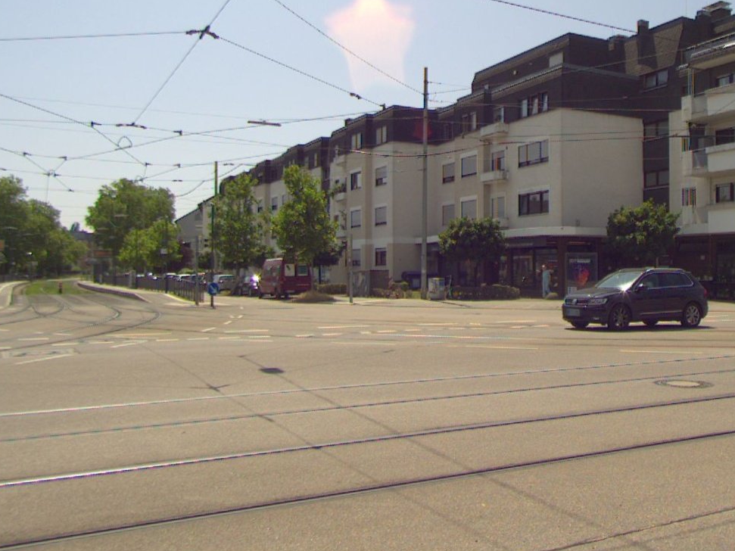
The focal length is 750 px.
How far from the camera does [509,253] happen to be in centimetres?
4450

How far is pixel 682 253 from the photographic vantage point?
39.5 metres

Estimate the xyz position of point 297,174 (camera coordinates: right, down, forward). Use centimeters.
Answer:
(-396, -556, 4318)

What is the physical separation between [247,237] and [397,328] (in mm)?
41839

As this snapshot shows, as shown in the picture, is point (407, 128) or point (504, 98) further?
point (407, 128)

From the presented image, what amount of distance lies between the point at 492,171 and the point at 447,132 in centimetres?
754

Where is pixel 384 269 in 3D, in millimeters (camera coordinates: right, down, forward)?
(1068, -329, 45505)

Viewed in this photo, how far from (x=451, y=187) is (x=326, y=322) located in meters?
31.4

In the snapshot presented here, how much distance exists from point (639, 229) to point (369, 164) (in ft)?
78.6

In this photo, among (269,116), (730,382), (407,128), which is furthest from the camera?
(407,128)

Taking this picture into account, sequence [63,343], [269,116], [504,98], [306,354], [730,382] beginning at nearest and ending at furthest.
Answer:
[730,382], [306,354], [63,343], [269,116], [504,98]

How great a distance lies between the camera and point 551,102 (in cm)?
4034

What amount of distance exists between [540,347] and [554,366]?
235cm

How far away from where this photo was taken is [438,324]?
725 inches

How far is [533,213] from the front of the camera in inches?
1653

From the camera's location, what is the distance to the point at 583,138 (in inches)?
1600

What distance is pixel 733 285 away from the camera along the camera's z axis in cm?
3586

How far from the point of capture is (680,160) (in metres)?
37.1

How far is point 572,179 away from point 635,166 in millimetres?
4839

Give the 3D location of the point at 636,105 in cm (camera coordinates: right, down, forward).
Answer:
(1579, -958, 4206)

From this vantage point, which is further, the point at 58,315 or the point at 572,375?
the point at 58,315

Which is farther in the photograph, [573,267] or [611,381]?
[573,267]

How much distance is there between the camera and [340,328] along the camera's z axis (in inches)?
699
